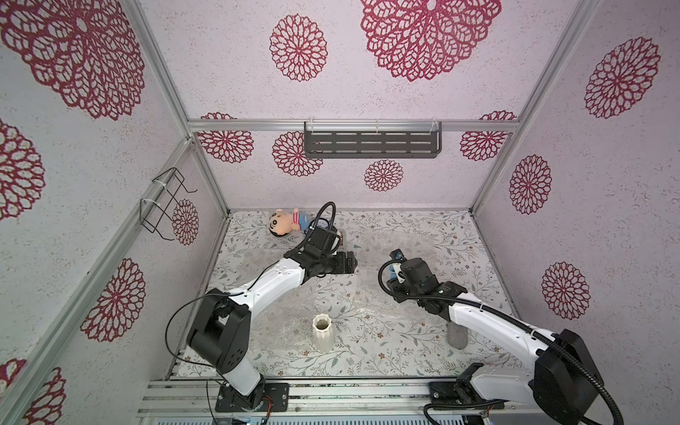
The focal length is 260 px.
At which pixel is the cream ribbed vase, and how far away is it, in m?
(323, 339), 0.728 m
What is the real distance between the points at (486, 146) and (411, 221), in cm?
41.7
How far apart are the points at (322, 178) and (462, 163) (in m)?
0.593
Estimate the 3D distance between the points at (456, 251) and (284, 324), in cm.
74.1
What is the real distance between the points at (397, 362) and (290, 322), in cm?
36.7
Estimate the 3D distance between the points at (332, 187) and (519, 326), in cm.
88.1
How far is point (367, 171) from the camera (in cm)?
113.5
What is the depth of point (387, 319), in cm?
90.6
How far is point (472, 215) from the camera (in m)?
1.266
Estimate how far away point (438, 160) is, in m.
1.089
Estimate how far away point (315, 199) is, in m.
1.248
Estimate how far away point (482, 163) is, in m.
1.100
